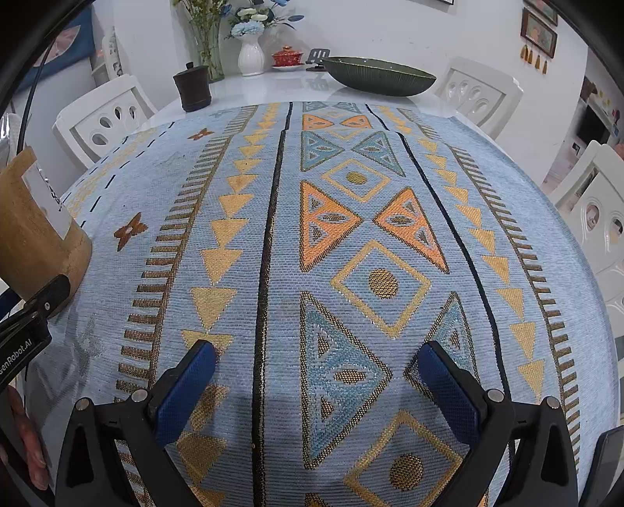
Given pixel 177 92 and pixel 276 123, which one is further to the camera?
pixel 177 92

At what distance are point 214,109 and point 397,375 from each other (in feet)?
1.696

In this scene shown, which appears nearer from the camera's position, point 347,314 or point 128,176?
point 347,314

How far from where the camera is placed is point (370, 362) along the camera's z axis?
10.8 centimetres

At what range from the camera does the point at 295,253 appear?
0.143 meters

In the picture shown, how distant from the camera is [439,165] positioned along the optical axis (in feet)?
0.673

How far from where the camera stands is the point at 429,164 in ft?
0.668

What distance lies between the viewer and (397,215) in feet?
0.531

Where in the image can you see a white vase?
(250, 59)

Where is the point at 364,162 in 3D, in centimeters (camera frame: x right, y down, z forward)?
(4.7, -10.5, 20.1)

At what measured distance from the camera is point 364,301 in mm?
126

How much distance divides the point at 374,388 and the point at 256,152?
8.86 inches

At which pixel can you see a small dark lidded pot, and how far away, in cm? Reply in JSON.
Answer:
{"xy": [192, 88], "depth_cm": 33.5}

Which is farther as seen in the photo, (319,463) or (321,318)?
(321,318)

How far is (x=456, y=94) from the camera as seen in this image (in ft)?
1.628

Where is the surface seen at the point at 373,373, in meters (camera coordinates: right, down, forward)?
(0.028, 0.046, 0.104)

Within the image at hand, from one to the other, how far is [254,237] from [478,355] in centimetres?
15.3

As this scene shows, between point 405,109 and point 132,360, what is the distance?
52.1cm

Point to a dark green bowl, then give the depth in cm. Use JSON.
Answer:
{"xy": [378, 76], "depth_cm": 33.1}

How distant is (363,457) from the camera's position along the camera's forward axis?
8.2 centimetres
